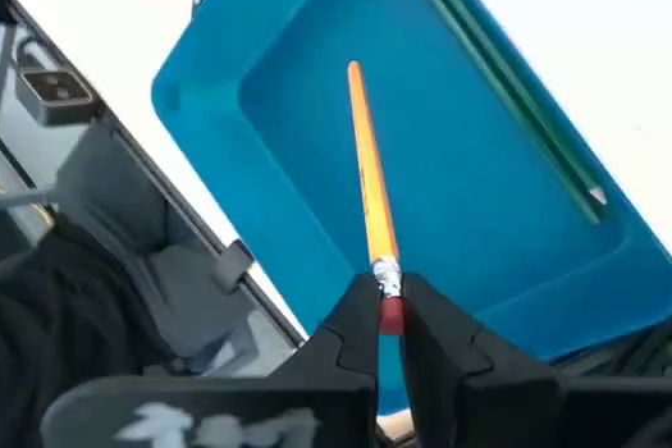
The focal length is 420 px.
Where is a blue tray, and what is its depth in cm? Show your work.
Position in the image: (565, 280)
Endpoints: (271, 278), (537, 80)
Span in pixels = √((537 - 271)² + (278 - 80)²) = 332 px
Physical span ≈ 18.9 cm
Depth = focal length × physical span / span in pixels = 420 × 18.9 / 332 = 23.9 cm
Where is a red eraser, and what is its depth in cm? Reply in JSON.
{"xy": [391, 315], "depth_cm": 9.1}
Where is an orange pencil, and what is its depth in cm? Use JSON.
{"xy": [383, 248], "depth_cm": 10.9}
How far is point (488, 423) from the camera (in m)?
0.049
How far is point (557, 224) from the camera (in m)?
0.234
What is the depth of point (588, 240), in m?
0.227
